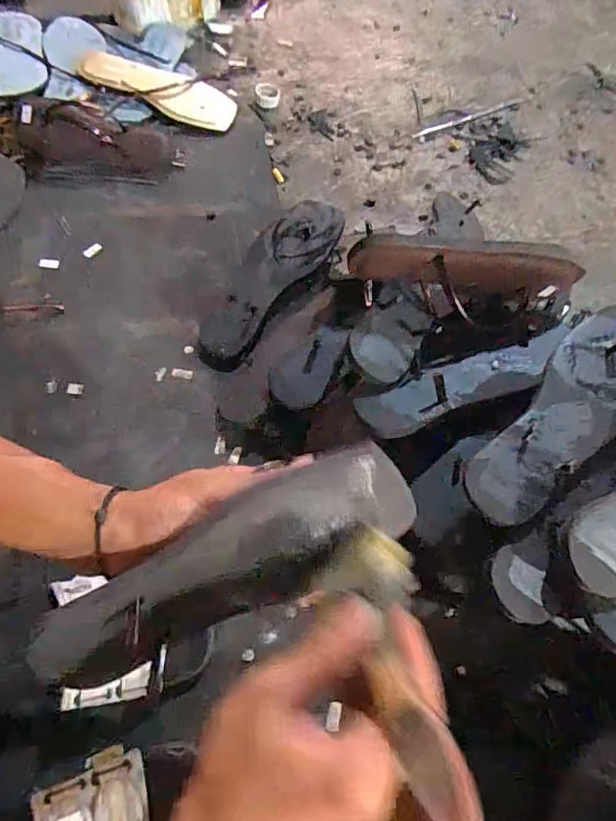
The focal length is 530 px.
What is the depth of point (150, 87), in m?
0.861
